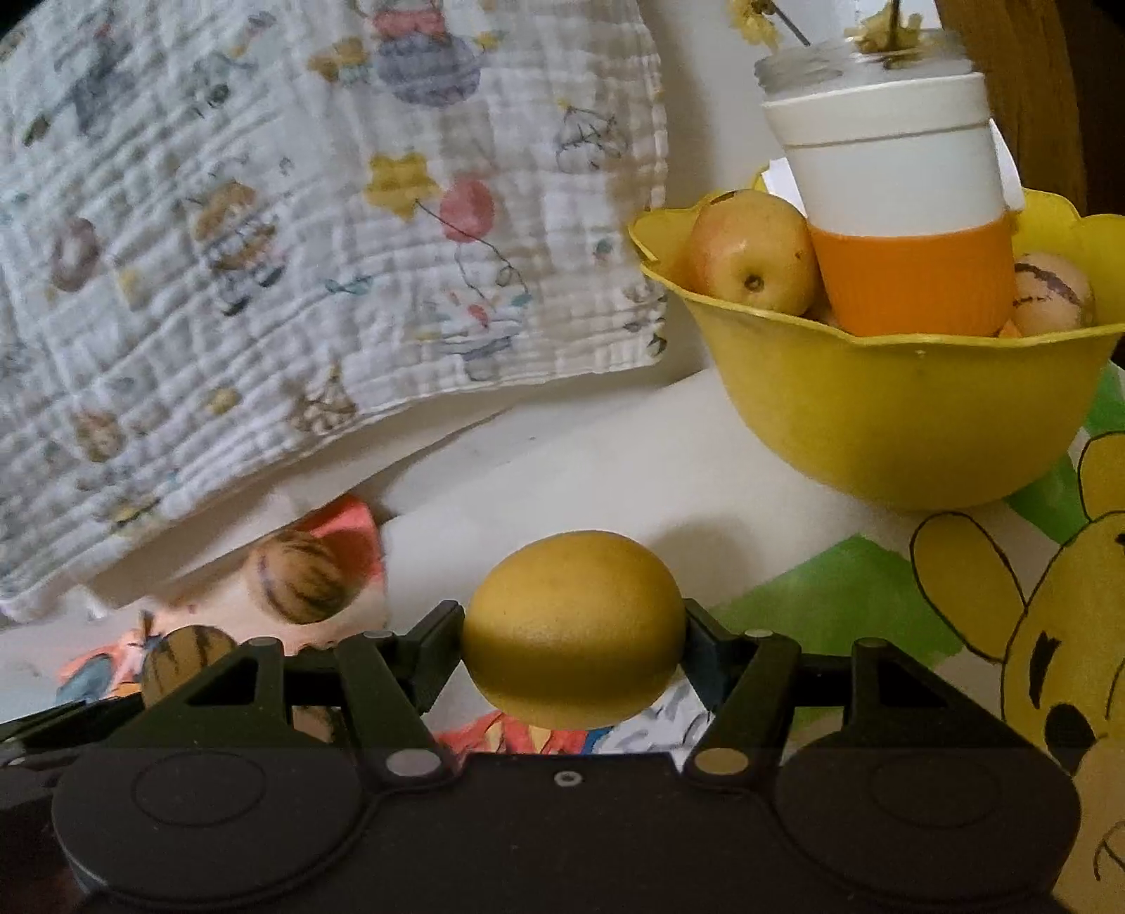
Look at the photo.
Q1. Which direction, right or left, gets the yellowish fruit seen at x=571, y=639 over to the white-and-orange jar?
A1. right

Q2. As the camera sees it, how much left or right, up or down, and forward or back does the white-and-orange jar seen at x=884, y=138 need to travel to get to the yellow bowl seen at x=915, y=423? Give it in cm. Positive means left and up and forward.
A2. -0.8, -8.0, 2.0

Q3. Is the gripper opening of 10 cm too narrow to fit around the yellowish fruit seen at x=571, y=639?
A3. No

